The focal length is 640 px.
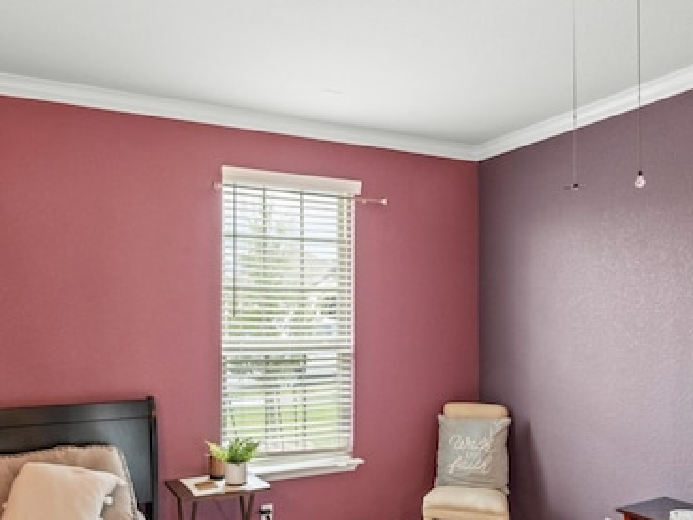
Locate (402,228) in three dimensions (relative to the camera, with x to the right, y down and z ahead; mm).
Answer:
(360, -194, 4237)

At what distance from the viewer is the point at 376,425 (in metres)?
4.03

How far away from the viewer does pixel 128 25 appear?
2620mm

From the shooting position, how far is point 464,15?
261 centimetres

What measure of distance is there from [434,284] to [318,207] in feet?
3.21

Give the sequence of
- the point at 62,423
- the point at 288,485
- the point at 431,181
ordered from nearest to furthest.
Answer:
1. the point at 62,423
2. the point at 288,485
3. the point at 431,181

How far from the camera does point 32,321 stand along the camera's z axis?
10.1 ft

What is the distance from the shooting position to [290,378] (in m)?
3.80

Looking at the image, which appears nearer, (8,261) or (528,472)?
(8,261)

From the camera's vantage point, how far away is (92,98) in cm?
332

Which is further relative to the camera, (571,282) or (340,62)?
(571,282)

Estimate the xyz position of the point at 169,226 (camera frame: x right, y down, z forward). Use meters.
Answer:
(-0.96, -0.18, 3.48)

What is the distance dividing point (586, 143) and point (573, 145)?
0.09m

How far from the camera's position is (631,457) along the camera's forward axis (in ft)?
11.0

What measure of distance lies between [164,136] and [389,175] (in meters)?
1.45

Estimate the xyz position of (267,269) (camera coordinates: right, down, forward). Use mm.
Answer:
(-467, 63, 3771)

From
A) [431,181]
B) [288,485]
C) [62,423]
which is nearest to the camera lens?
[62,423]

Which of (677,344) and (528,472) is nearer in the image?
(677,344)

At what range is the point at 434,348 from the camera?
14.1ft

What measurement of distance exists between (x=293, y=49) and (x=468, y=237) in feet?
6.87

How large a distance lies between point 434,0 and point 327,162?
5.35 ft

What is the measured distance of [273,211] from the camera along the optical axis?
3.81 m

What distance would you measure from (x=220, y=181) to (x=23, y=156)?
3.31 ft
